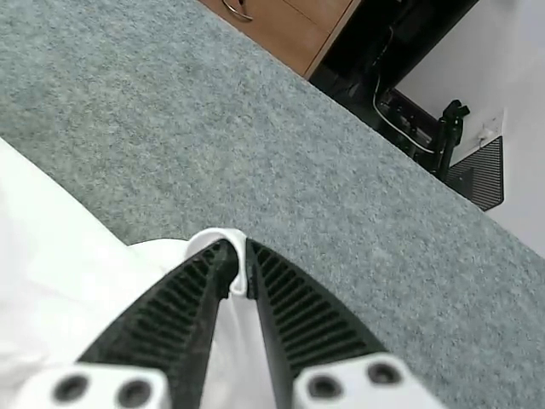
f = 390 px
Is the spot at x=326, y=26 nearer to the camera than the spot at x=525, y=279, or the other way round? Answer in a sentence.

The spot at x=525, y=279 is nearer.

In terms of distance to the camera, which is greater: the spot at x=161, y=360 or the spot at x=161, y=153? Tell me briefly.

The spot at x=161, y=153, I'd say.

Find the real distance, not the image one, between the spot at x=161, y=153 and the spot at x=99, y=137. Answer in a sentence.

I get 0.04 m.

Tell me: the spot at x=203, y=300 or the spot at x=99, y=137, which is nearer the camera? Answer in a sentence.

The spot at x=203, y=300 sits closer.

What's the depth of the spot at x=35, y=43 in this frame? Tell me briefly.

Maybe 0.25 m.

